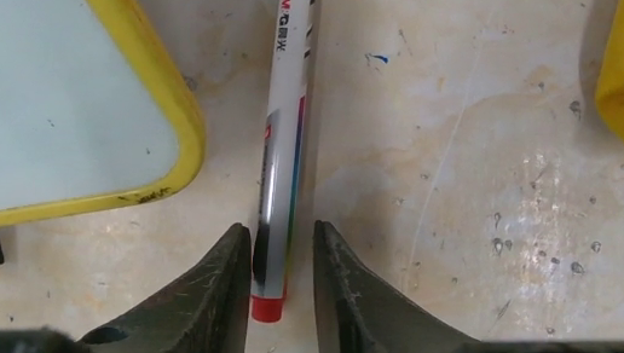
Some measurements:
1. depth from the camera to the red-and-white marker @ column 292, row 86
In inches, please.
I'd estimate 6 in.
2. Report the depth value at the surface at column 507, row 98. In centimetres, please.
It's roughly 14 cm from the lens.
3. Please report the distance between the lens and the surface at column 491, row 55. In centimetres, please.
Estimated at 14 cm.
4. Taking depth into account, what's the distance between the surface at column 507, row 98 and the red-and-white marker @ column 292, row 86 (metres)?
Just about 0.06 m.
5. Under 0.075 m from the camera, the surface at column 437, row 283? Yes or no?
No.
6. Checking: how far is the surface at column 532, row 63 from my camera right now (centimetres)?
It's roughly 14 cm from the lens.
